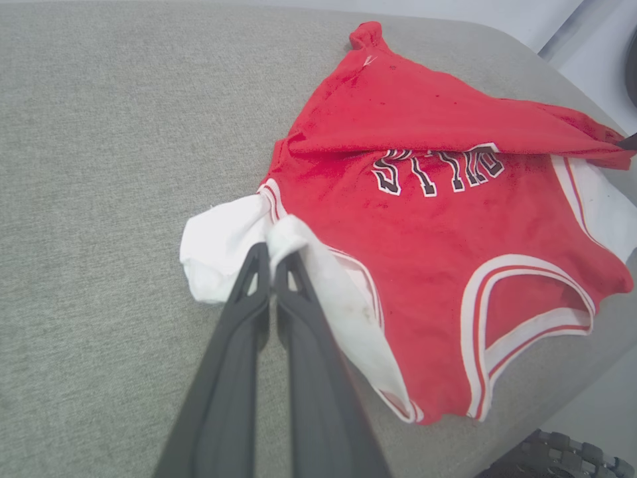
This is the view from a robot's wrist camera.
Q: distance between point (422, 417) and point (316, 50)?
A: 13.4 inches B: 22.9 inches
Answer: A
Which one is farther, camera-wise: point (141, 288) or point (422, 417)?
A: point (141, 288) B: point (422, 417)
Answer: B
What's the range from the camera to point (281, 141)?
A: 4.8 inches B: 9.5 inches
Answer: B
i need the depth for point (374, 75)
A: 12.6 inches B: 21.6 inches
Answer: A
Along the viewing direction, how far away is point (573, 60)?
A: 66.9 inches B: 37.8 inches
Answer: B
